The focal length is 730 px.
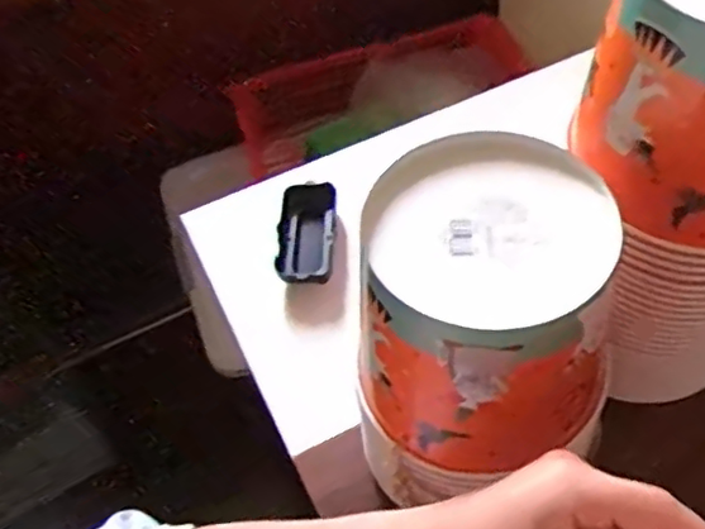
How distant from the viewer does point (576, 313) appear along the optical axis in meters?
0.333

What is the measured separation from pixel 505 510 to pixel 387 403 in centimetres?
14.0

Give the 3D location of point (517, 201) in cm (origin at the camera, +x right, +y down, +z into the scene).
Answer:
(8.8, -3.3, 38.7)

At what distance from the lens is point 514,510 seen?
28.6cm

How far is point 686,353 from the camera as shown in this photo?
51.8 cm

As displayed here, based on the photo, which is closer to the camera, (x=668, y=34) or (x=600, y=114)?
(x=668, y=34)

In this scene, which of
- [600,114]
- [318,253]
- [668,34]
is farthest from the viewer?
[318,253]

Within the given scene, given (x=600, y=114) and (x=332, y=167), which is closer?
(x=600, y=114)

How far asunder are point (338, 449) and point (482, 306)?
0.256 meters

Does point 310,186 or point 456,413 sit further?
point 310,186

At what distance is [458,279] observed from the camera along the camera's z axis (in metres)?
0.361

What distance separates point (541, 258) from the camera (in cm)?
36.1

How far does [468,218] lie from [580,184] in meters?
0.061

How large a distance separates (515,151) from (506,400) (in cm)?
13.6

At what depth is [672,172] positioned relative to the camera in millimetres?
386

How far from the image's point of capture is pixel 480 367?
1.147 feet

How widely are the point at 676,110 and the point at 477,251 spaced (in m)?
0.122

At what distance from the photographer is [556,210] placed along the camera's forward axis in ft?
1.237

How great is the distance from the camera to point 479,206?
389 mm

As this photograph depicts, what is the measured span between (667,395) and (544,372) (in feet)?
0.823

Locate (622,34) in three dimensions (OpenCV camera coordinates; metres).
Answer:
(0.140, -0.119, 0.373)

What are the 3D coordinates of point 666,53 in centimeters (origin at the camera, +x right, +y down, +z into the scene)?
(15.4, -10.3, 35.2)

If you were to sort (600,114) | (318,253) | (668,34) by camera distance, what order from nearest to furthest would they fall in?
1. (668,34)
2. (600,114)
3. (318,253)
